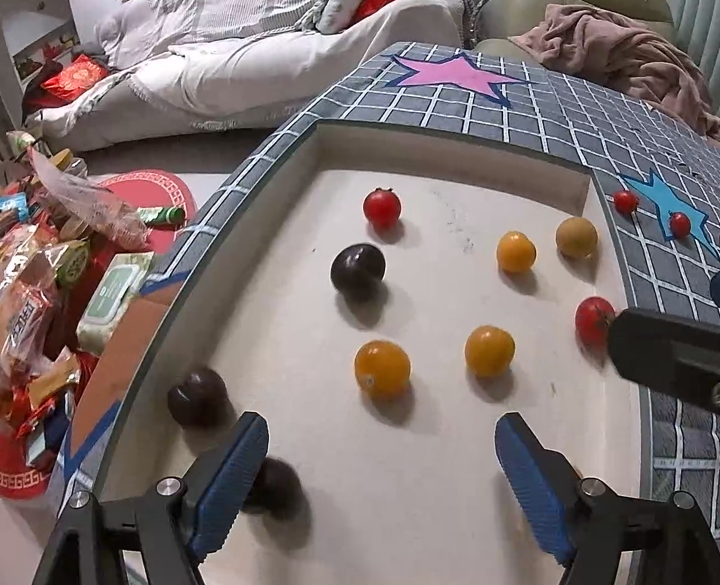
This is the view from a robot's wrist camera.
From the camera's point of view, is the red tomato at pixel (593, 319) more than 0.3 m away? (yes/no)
No.
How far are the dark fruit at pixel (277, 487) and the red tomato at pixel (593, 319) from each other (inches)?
6.2 in.
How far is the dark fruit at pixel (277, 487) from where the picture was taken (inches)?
4.1 in.
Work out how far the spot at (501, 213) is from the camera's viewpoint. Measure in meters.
0.209 m.
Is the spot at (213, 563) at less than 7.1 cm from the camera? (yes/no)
No.
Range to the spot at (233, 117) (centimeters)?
111.6 cm.
